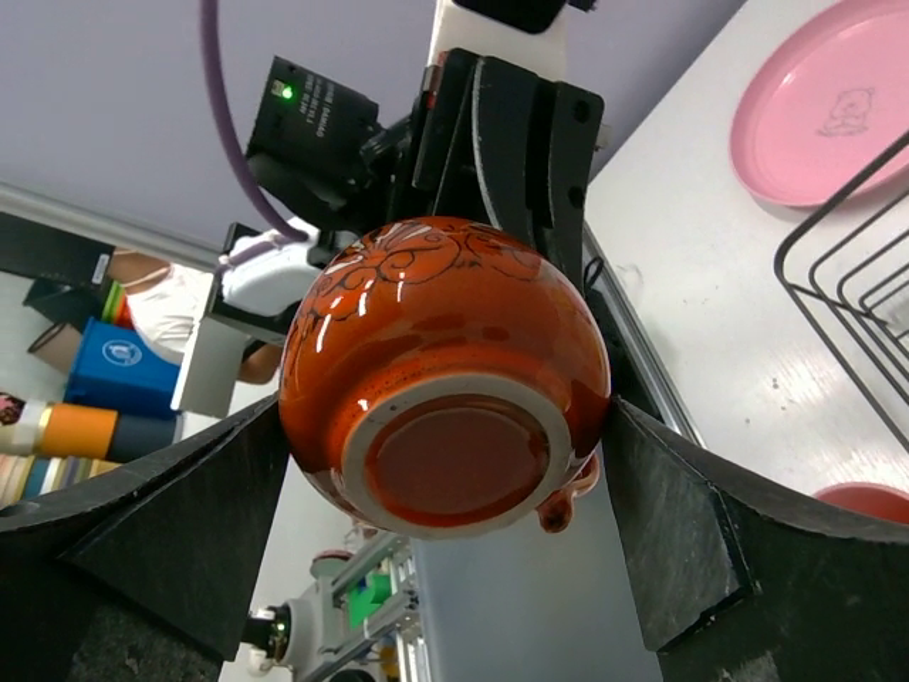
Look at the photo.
- Is it false that the pink plate near (825, 105) sits left of the photo's centre?
A: yes
B: no
- A
- Would shoving the blue box near (118, 375) leftward bring it closer to the middle of the picture?
A: yes
B: no
- B
